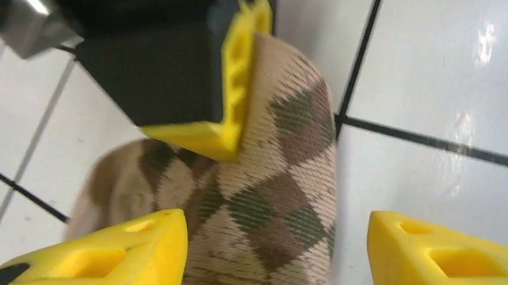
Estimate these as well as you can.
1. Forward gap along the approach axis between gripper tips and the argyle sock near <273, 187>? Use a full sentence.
The forward offset of the argyle sock near <273, 187> from the gripper's fingertips along the gripper's axis is 0.023 m.
